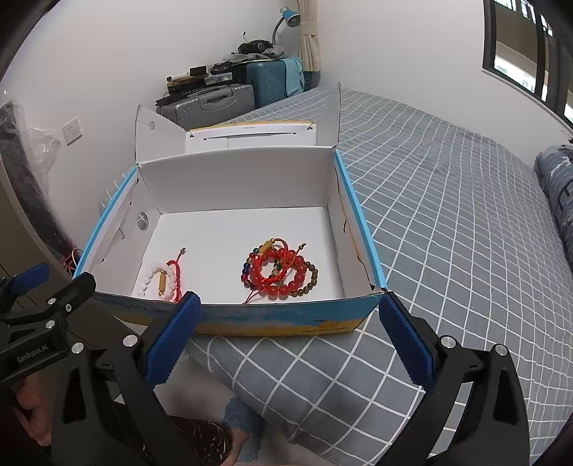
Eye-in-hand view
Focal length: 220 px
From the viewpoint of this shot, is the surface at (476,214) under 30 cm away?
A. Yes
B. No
B.
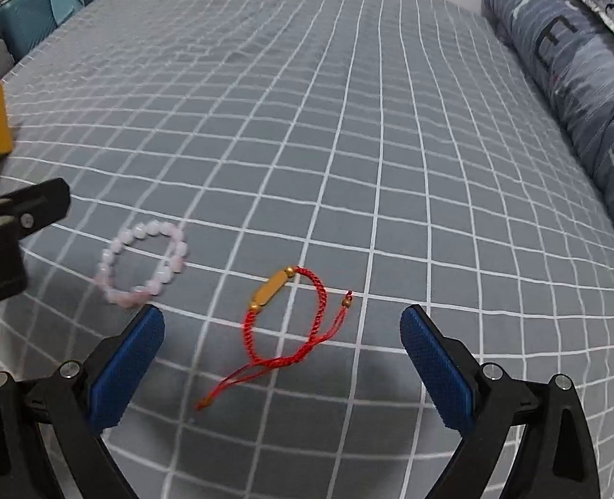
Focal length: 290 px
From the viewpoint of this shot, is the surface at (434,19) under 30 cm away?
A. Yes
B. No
B.
